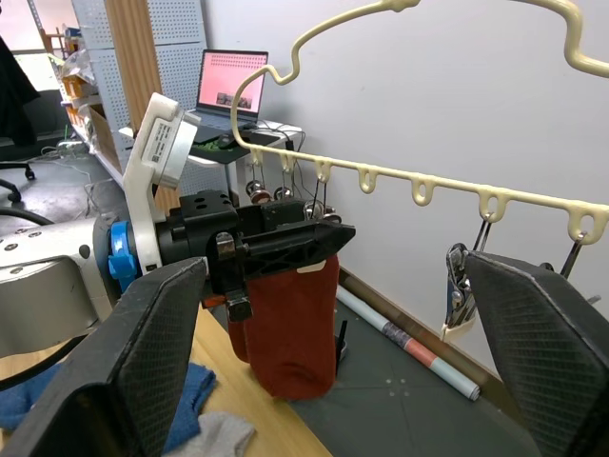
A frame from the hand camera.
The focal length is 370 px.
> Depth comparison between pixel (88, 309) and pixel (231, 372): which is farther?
Pixel (231, 372)
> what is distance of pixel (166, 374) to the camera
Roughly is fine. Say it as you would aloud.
Seventy-four millimetres
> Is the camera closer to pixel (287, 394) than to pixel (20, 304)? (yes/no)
No
